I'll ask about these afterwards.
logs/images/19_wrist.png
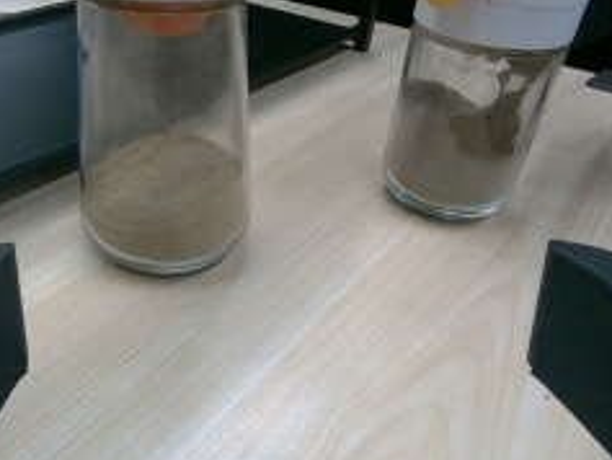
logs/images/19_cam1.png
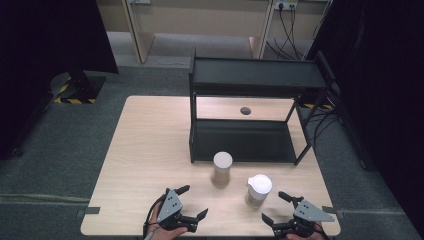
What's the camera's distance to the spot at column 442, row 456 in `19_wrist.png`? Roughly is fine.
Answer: approx. 16 centimetres
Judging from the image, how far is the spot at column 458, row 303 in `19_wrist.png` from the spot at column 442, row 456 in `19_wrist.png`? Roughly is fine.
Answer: approx. 7 centimetres
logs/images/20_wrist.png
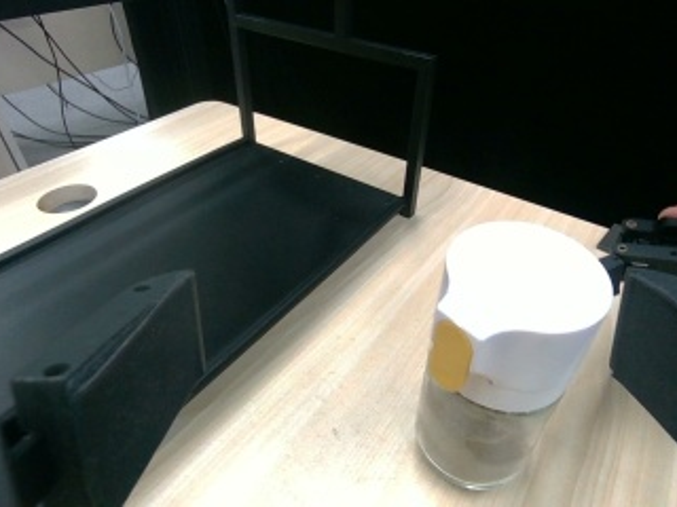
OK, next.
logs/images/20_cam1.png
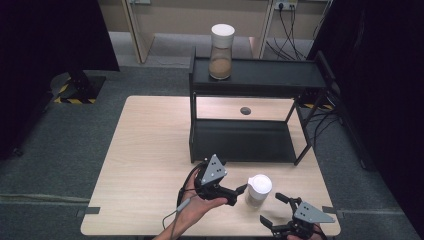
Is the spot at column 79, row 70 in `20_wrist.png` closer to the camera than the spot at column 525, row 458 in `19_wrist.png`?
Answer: no
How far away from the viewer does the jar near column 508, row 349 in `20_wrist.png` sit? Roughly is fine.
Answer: approx. 15 centimetres
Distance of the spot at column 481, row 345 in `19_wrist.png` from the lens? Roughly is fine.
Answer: approx. 20 centimetres
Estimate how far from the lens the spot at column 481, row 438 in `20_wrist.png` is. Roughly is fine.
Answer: approx. 20 centimetres
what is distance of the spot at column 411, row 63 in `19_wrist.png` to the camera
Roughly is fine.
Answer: approx. 24 centimetres
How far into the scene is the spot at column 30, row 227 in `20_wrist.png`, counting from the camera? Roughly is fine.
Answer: approx. 42 centimetres
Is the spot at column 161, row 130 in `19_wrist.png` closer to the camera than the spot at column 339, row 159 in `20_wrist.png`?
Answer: yes
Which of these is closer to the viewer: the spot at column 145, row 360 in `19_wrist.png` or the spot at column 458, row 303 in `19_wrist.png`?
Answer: the spot at column 145, row 360 in `19_wrist.png`
